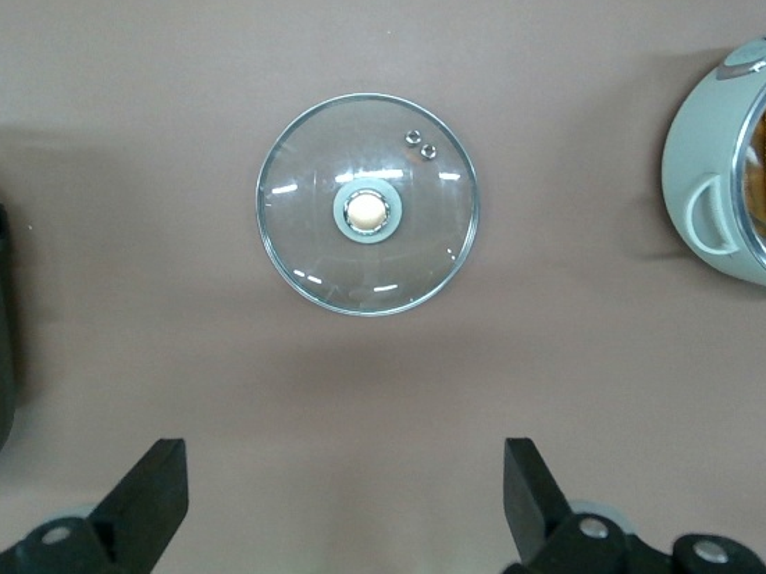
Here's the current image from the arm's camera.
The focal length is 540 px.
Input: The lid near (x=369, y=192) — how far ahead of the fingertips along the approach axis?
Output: 393 millimetres
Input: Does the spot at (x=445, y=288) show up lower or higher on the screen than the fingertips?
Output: Higher
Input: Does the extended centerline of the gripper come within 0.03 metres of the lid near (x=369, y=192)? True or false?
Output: False
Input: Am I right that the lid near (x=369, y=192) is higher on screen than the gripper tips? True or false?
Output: True
